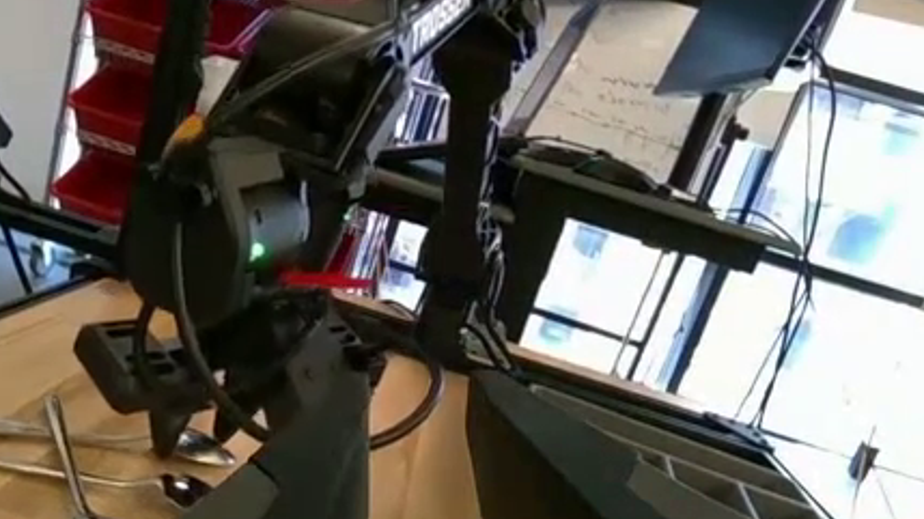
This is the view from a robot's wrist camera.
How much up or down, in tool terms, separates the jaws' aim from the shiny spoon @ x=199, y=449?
Down by 8.3 inches
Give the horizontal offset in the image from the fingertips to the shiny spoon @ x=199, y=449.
Left by 4.7 inches
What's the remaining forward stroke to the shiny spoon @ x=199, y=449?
12.0 inches
